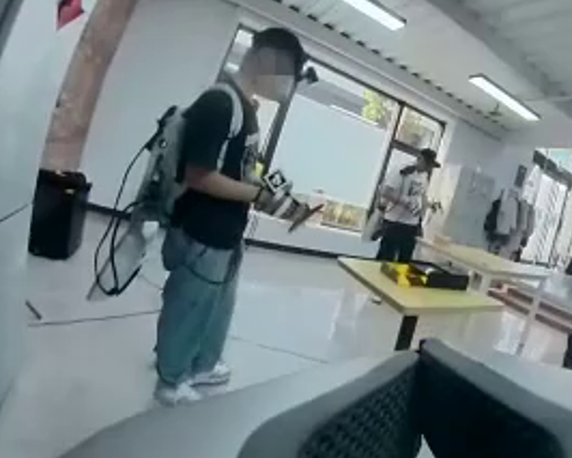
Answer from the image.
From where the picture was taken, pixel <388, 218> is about 3.0 metres away.
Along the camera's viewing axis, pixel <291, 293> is 2.9 metres out.
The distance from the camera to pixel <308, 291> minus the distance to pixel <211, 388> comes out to 1.6 metres.
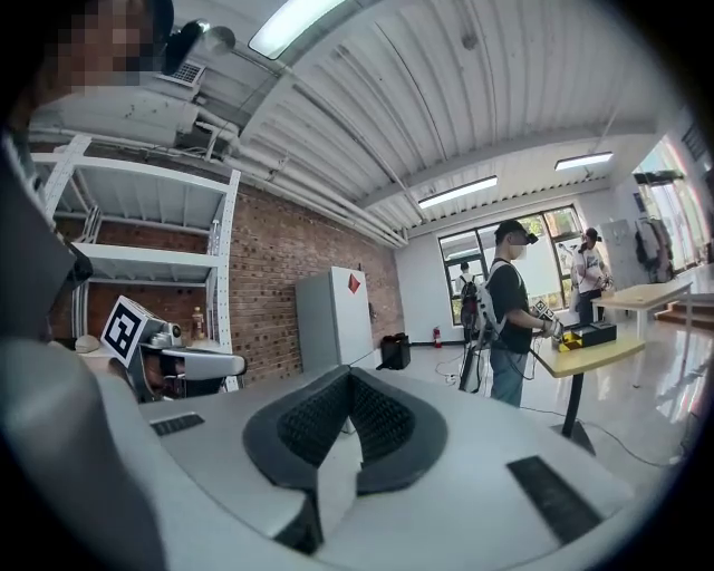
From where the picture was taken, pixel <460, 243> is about 3.5 metres away.
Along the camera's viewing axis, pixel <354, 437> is 1.1 metres out.
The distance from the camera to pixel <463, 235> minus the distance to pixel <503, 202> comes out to 0.8 metres.
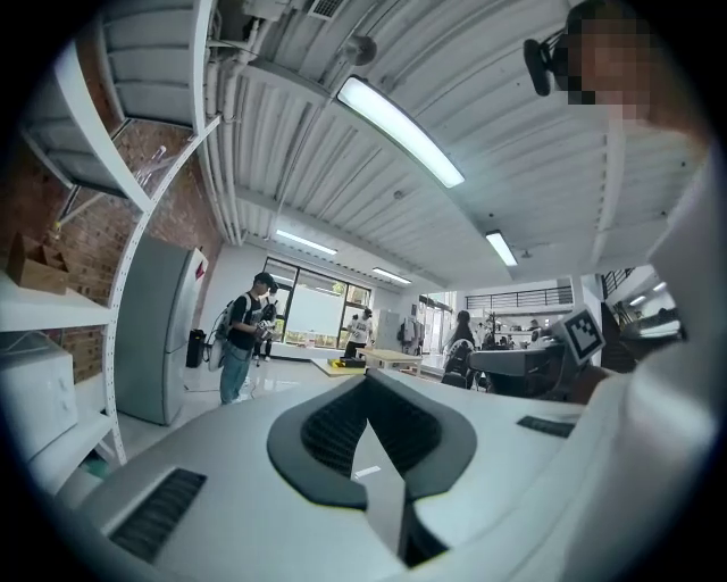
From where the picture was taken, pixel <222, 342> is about 1.4 metres away.
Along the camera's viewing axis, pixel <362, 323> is 3.4 metres out.
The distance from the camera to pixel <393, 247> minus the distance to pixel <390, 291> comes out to -2.0 metres.
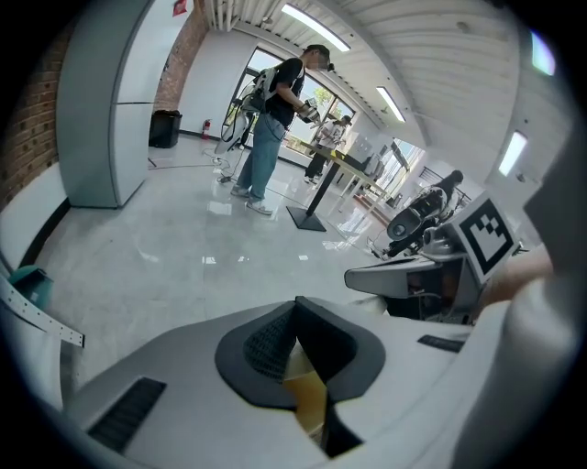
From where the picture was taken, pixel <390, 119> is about 3.2 metres away.
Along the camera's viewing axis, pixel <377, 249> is 1.8 metres out.
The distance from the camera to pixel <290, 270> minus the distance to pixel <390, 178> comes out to -4.2 metres.
